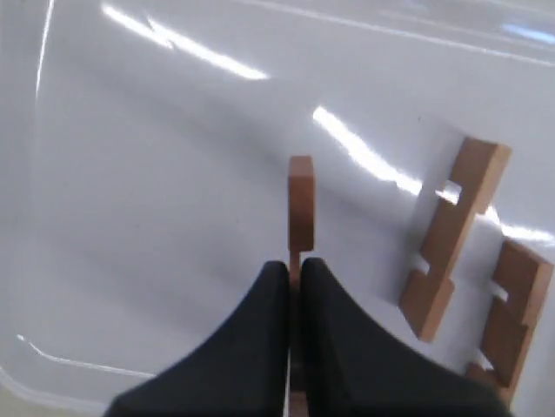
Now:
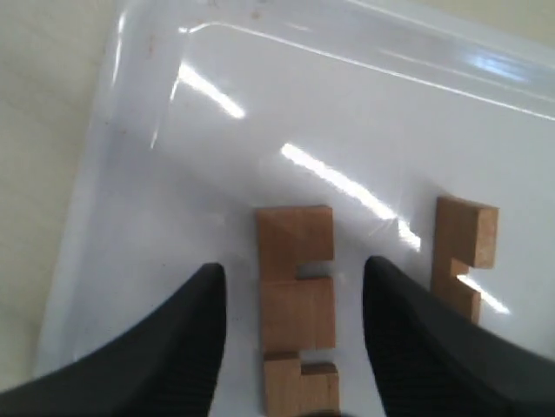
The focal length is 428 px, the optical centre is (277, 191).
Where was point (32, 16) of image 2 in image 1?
out of view
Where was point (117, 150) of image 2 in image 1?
[16, 86]
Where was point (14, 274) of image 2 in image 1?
out of view
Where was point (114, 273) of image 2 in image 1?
[28, 189]
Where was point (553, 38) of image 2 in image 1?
out of view
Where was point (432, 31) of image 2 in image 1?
out of view
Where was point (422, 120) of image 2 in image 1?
[276, 42]
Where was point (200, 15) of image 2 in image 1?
out of view
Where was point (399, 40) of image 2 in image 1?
out of view
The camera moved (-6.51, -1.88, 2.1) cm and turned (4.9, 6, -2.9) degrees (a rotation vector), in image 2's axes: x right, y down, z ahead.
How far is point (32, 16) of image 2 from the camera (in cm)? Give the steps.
In image 1: out of view, so can't triangulate
Depth ≈ 13.3 cm
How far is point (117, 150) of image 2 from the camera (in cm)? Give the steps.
In image 1: (16, 86)
Lens distortion: small
Corrected for the turn = (16, 86) rotated by (-4.9, -6, 2.9) degrees = (-39, 103)
Disparity in x = -39 − 117 = -156 px
Pixels from centre = -39 − 277 = -316 px
Depth = (focal length × move right − pixels from centre × move ahead) ÷ disparity = (428 × (-6.51) − (-316) × 2.1) ÷ (-156) = (-2786.28 − (-663.6)) ÷ (-156) = -2122.68 ÷ (-156) = 13.6 cm
